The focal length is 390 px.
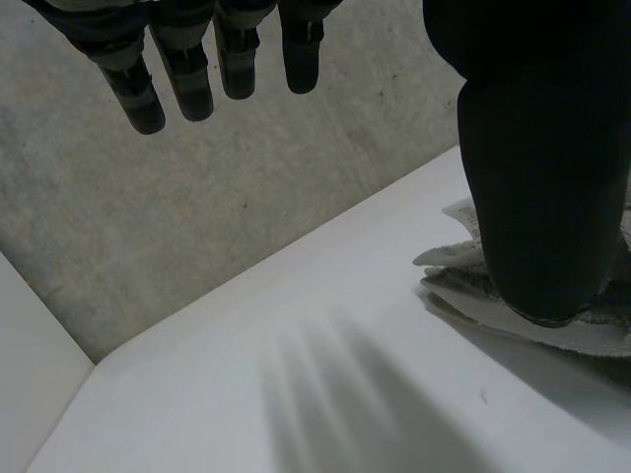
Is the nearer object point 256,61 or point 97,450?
point 97,450

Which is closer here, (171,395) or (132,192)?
(171,395)

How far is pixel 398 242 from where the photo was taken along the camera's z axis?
18.70 inches

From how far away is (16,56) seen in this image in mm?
566

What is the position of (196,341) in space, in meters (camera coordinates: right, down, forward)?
(-0.165, 0.141, 0.533)

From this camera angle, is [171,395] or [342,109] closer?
[171,395]

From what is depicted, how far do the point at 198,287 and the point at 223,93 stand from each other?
1.088 ft

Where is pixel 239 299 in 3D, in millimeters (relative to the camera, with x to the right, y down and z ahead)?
(-118, 90, 588)

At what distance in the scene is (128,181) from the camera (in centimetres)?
62.6

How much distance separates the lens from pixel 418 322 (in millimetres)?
318

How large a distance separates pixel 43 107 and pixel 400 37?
592 mm

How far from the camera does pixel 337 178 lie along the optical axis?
27.54 inches

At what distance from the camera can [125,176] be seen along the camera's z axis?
0.624 metres

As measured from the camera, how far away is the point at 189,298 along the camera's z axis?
2.225 feet

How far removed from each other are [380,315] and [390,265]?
90mm

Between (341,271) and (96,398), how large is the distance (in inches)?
14.69

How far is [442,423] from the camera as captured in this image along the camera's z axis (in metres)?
0.221

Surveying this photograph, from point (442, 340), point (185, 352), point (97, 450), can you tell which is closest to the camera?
point (442, 340)

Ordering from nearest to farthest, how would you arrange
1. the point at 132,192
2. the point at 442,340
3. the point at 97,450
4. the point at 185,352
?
the point at 442,340
the point at 97,450
the point at 185,352
the point at 132,192

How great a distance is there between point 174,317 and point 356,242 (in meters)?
0.345

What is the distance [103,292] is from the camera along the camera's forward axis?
0.647 meters

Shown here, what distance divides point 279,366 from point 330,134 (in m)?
0.443

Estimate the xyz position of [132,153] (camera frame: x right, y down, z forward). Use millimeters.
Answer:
(-296, -140, 620)
